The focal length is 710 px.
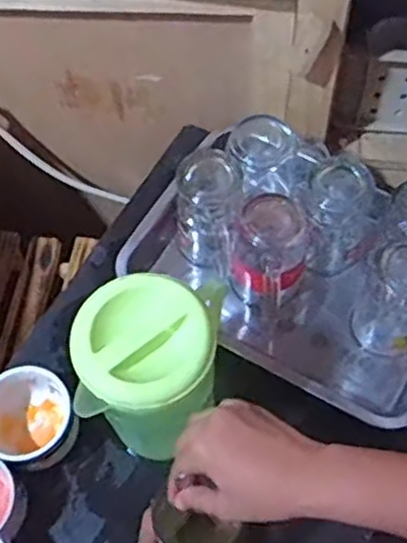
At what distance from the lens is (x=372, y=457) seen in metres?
0.492

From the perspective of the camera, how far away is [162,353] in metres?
0.544

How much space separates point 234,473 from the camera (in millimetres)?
497

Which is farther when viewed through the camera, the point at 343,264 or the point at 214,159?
the point at 343,264

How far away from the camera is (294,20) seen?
729 millimetres

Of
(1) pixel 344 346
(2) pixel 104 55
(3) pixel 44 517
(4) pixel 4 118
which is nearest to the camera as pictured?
(3) pixel 44 517

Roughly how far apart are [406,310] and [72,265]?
1.531ft

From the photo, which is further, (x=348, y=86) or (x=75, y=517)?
(x=348, y=86)

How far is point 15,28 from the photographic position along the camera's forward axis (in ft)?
2.648

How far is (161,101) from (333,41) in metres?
0.248

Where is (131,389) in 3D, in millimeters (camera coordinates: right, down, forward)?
(-53, 87, 531)

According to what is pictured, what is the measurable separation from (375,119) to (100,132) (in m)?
0.363

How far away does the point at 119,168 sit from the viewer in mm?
1012

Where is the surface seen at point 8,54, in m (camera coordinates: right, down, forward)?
(-0.232, -0.259, 0.846)

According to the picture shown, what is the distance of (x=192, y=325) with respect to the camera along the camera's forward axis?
1.805 feet

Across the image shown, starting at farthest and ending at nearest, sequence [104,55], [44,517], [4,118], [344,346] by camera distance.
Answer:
[4,118] > [104,55] > [344,346] > [44,517]

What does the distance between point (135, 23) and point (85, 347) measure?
0.416 m

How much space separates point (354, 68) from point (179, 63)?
20.7 centimetres

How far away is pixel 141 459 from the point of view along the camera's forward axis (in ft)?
2.312

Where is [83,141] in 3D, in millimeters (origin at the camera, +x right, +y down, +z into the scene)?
(-163, -177, 971)

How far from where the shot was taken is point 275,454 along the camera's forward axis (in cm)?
49.8

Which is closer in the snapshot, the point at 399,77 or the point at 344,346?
the point at 344,346

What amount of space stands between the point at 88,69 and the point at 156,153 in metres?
0.159
